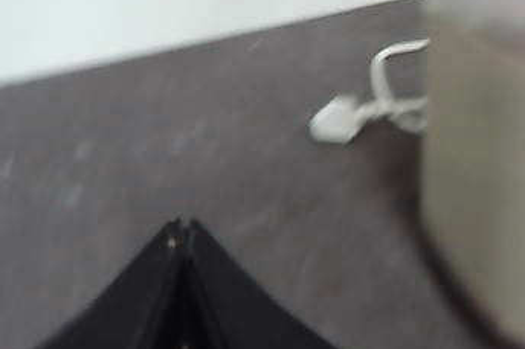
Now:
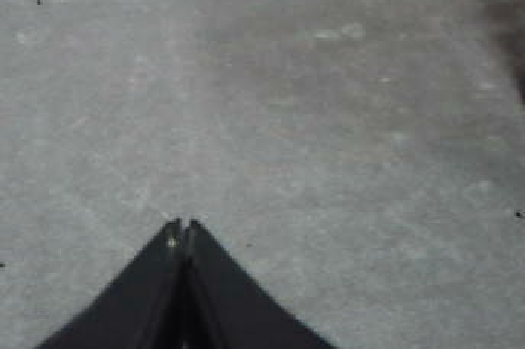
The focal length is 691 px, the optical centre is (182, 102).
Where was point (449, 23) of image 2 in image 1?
[351, 194]
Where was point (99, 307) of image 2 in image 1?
on the gripper
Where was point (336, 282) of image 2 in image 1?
out of view
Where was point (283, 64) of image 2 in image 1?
hidden
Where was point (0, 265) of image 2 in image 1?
out of view
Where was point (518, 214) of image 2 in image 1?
out of view
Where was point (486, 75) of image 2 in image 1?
[391, 248]
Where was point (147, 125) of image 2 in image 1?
out of view
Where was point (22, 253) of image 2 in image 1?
out of view
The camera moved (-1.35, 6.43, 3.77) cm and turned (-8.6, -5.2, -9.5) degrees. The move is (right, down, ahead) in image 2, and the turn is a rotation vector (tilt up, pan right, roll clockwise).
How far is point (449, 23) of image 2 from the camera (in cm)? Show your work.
Match in image 1: (351, 194)
Lens distortion: small
Corrected for the turn = (351, 194) rotated by (8.6, 5.2, 9.5) degrees = (407, 123)
Disparity in y = 123 - 23 = 100 px
Pixels from centre = 123 - 102 = 21 px
Depth = (focal length * move down - pixels from centre * move ahead) / disparity = (691 * 6.43 - 21 * 3.77) / 100 = (4443.13 - 79.17) / 100 = 4363.96 / 100 = 43.6 cm
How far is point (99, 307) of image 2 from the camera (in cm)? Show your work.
Match in image 1: it moves with the camera, so can't triangulate
Depth by eye ~ 9.6 cm
